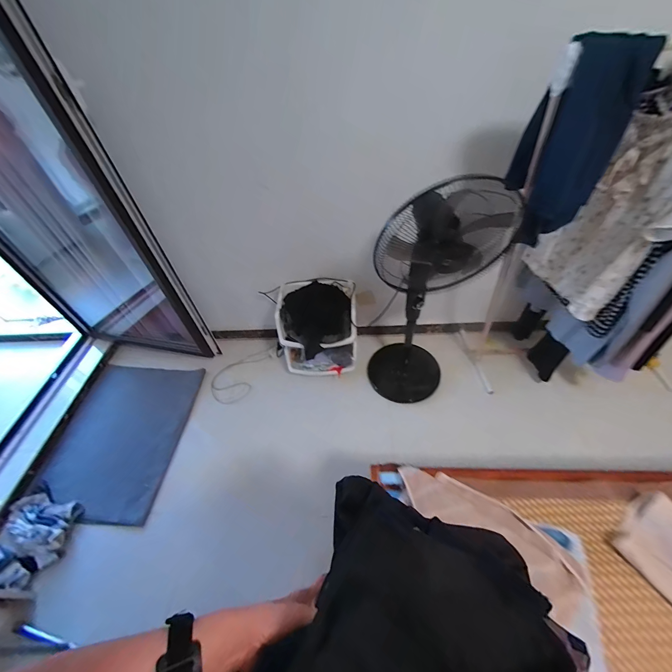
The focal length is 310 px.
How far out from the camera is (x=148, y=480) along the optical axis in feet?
5.06

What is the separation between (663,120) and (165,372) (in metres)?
2.37

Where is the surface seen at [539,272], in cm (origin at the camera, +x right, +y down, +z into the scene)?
(85.9, -26.9, 130.2)

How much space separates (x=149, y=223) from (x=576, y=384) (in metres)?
2.05

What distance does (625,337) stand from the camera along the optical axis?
41.65 inches

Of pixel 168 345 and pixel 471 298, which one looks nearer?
pixel 471 298

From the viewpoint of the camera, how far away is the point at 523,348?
5.524 ft

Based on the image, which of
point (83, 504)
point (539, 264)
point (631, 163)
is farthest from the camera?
point (83, 504)

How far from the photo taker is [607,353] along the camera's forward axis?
113.3 cm

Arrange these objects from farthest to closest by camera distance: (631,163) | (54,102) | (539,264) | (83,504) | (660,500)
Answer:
(83,504), (539,264), (631,163), (54,102), (660,500)

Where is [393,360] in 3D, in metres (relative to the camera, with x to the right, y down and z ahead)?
(0.313, 0.135, 1.683)

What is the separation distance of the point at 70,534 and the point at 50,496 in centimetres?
27.2

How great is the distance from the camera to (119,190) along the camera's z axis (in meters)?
1.06

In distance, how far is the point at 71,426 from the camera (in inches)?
68.12

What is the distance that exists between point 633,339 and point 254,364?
177.9 centimetres

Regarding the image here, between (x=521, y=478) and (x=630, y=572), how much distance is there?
244 millimetres

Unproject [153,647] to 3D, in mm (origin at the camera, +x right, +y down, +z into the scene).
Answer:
(-163, 278, 275)

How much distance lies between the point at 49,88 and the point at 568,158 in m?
1.31

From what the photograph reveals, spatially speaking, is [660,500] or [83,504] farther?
[83,504]

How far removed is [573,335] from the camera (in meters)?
1.25

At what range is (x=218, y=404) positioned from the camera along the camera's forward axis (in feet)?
5.86

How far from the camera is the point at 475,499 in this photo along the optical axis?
0.70 meters
